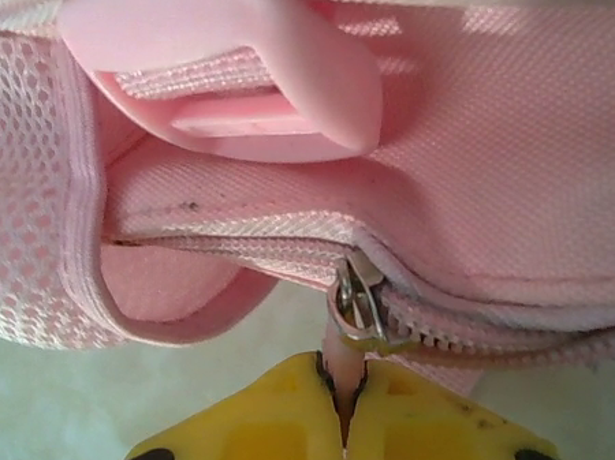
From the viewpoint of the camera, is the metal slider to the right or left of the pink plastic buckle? right
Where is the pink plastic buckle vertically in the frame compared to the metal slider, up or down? up
